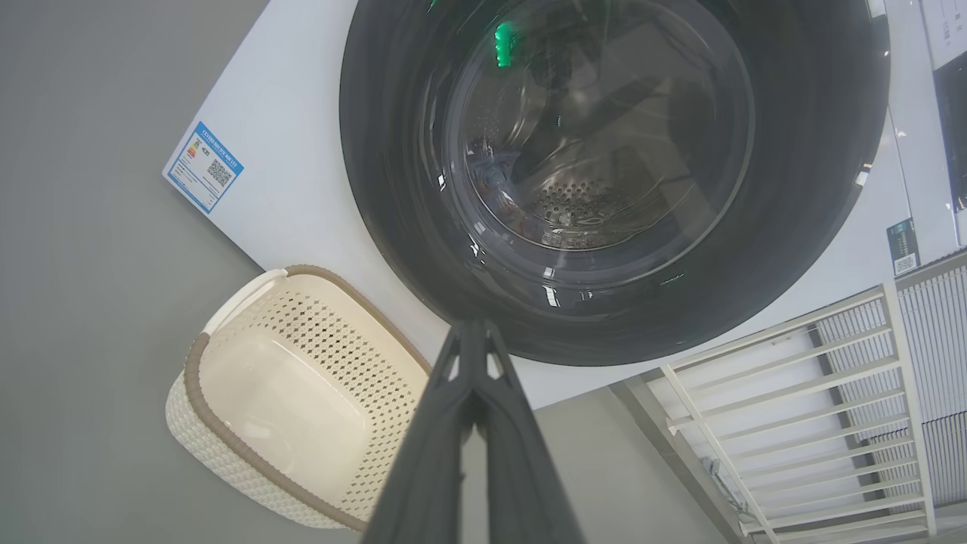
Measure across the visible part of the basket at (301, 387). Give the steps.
Actual size ≈ 25.0 cm
Edges: (249, 496), (351, 287)
Size in pixels = √((351 − 249)² + (496 − 287)²) = 233 px
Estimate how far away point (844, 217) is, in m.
0.32
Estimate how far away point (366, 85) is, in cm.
33.3
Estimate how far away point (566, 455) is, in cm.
103.7
